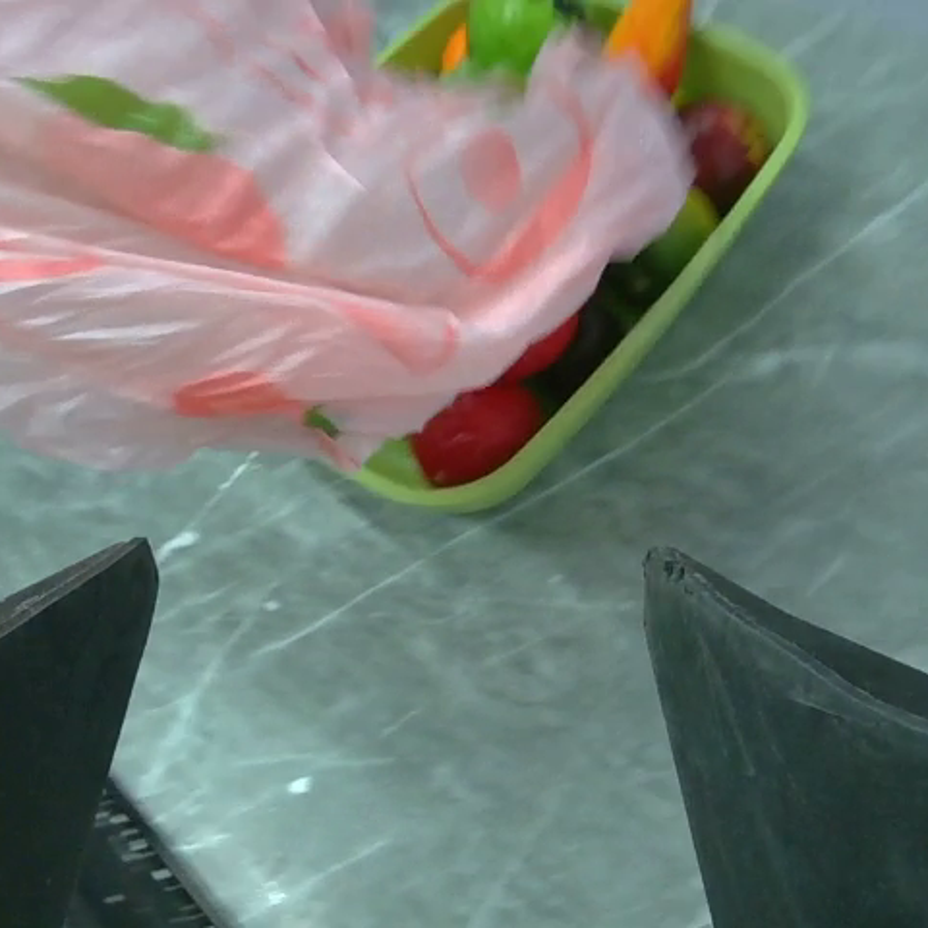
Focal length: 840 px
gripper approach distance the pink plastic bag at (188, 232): 5.2 in
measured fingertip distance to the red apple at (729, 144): 17.0 in
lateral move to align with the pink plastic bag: 2.6 in left
